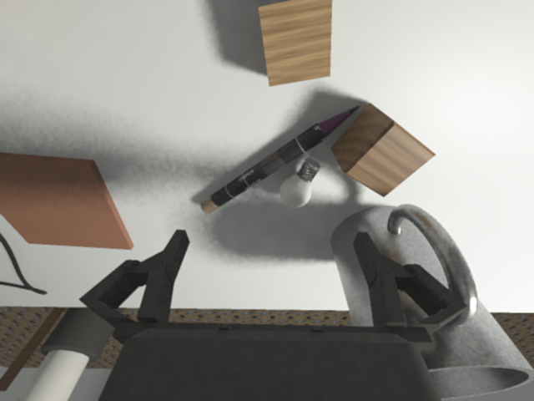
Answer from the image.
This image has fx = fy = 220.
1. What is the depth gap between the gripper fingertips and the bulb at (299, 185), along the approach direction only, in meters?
0.032 meters
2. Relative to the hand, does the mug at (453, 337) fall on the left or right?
Right
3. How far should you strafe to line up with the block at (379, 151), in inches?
Right: 2.2 inches
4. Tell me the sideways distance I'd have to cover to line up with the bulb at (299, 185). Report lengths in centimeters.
Right: 1.9 centimeters
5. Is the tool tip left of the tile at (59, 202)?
No
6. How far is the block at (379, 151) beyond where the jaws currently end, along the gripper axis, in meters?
0.017 meters
